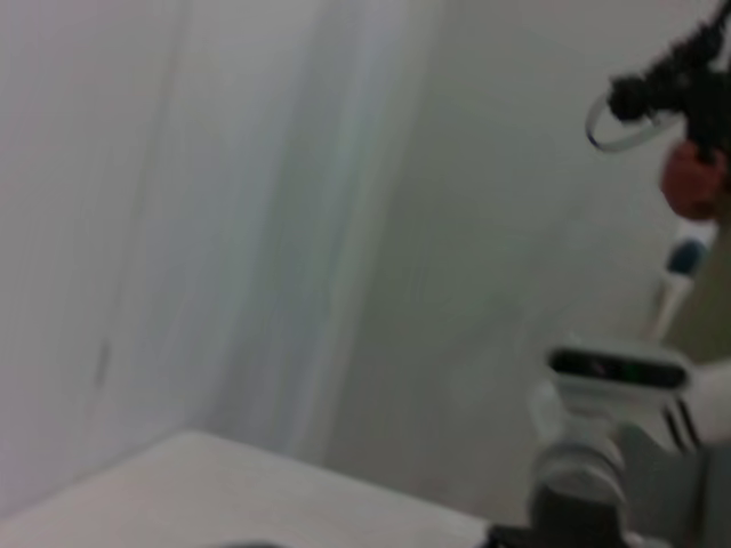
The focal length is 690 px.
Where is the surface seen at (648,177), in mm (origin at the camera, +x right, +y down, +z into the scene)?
(682, -236, 1650)

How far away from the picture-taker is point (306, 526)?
2.340 ft

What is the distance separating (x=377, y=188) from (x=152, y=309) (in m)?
0.930

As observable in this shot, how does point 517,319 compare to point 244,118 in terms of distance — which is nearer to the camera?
point 244,118

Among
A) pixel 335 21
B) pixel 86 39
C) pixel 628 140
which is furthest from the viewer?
pixel 628 140

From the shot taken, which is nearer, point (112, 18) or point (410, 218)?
point (112, 18)

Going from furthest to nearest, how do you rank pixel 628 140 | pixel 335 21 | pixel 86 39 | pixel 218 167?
pixel 628 140
pixel 335 21
pixel 218 167
pixel 86 39

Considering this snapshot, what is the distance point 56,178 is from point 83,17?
0.412 feet

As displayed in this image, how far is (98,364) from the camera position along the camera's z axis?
26.99 inches

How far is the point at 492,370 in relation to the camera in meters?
1.706

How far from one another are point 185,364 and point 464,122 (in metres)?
1.089

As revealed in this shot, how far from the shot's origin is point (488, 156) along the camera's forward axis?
171.3 centimetres

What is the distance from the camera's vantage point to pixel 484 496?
168.6 centimetres

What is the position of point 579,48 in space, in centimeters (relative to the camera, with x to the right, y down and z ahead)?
(52.4, -54.3, 166.0)

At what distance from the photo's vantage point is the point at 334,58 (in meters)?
1.107

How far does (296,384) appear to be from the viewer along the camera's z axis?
1.396 meters

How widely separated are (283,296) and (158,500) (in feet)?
1.721

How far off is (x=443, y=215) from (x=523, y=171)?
0.714ft

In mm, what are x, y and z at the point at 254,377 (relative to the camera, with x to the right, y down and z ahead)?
(-170, 163, 1138)

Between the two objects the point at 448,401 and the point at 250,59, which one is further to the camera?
the point at 448,401

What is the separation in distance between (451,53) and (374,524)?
128.3 centimetres

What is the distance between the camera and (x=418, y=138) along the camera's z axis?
5.711 feet

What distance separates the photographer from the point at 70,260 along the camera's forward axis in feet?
1.969
